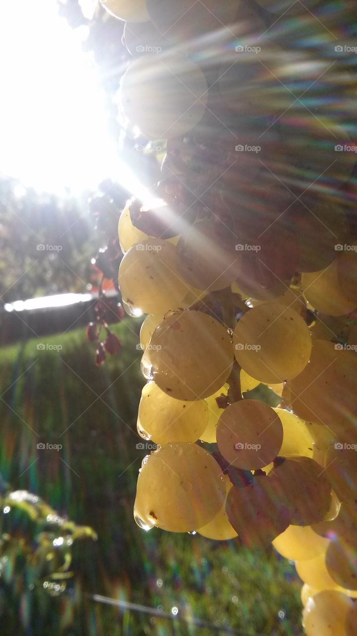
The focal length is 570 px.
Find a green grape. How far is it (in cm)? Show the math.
Position in the image: (188, 356)
Edges: (159, 386), (221, 324)
Size in the image = √((221 - 159)² + (386 - 324)²) = 88 px
Physical size ≈ 1.6 cm
Depth = focal length · physical size / size in the image = 570 · 1.6 / 88 = 10.4 cm
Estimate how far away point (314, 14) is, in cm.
9.9
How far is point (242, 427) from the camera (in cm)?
10.2
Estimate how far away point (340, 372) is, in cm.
10.8
